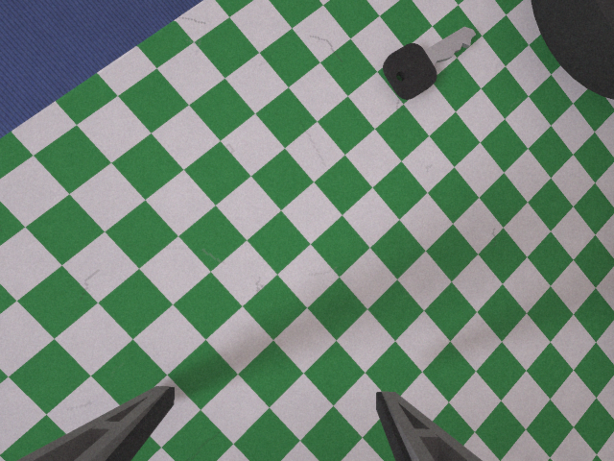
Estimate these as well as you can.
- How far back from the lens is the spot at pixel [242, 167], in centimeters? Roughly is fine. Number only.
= 13
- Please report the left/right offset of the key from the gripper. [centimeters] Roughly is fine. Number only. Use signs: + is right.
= +6
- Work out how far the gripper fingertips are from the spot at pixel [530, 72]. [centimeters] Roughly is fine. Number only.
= 18
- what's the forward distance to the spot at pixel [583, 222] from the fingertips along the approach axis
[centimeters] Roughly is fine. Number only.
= 4
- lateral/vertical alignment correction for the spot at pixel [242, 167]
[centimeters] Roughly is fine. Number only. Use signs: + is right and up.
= [-1, +8]
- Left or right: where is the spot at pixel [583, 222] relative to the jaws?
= right
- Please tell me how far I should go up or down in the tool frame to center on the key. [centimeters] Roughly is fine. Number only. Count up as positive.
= +13
